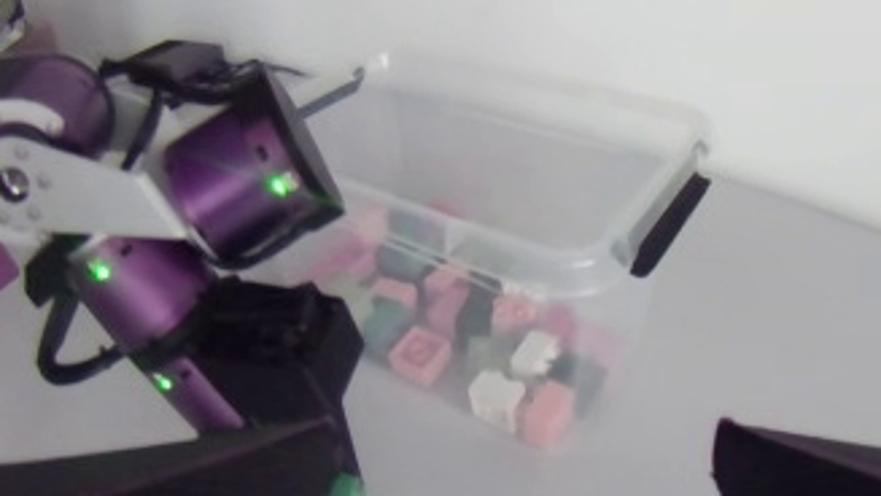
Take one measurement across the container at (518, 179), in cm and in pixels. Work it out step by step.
True size ≈ 22.8 cm
Opposite edges: (405, 379), (539, 79)
Apparent size = √((539 − 405)² + (379 − 79)²) = 329 px
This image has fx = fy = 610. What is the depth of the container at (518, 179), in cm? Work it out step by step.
Distance = focal length × true size / apparent size = 610 × 22.8 / 329 = 42.3 cm
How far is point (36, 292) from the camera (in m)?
0.189
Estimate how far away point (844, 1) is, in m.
0.486
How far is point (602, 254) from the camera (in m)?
0.258
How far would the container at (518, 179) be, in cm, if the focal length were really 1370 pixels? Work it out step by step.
Distance = focal length × true size / apparent size = 1370 × 22.8 / 329 = 94.9 cm
